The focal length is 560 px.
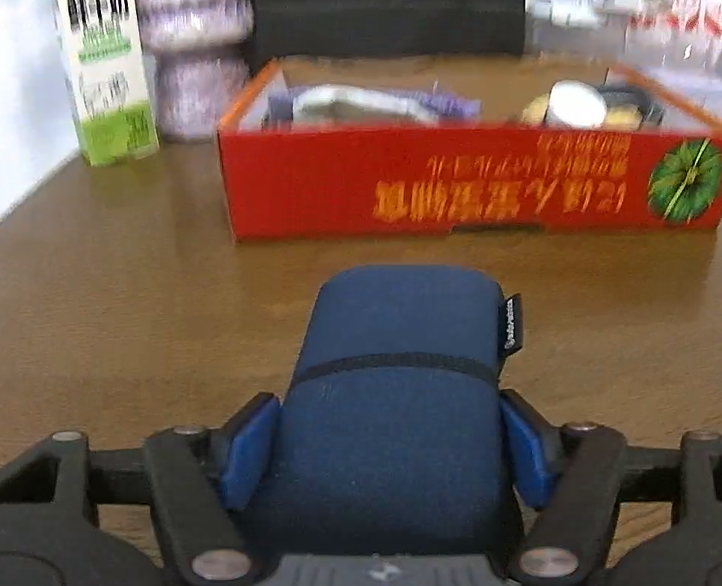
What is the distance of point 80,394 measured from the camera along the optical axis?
22.7 cm

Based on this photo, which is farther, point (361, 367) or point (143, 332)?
point (143, 332)

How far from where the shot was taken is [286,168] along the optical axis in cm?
30.4

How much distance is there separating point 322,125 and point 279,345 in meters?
0.143

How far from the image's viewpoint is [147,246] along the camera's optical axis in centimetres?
34.1

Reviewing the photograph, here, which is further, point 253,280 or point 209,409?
point 253,280

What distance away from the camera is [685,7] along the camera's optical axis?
0.502 m

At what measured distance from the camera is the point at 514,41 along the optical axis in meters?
0.474

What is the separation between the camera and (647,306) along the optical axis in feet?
0.855

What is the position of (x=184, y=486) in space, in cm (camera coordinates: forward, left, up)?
(8.1, 2.8, -3.0)

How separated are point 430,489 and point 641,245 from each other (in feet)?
0.880

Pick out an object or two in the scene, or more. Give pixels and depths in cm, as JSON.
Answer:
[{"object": "dark blue fabric pouch", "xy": [398, 365], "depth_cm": 13.2}]

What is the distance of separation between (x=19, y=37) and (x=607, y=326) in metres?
0.719

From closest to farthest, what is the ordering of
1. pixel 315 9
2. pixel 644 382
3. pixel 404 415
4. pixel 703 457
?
1. pixel 703 457
2. pixel 404 415
3. pixel 644 382
4. pixel 315 9

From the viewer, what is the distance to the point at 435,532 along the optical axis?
0.328 feet

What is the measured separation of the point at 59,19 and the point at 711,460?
0.534 m

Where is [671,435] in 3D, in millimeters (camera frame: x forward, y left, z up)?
(189, -120, -57)

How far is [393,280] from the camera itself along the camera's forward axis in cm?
15.8
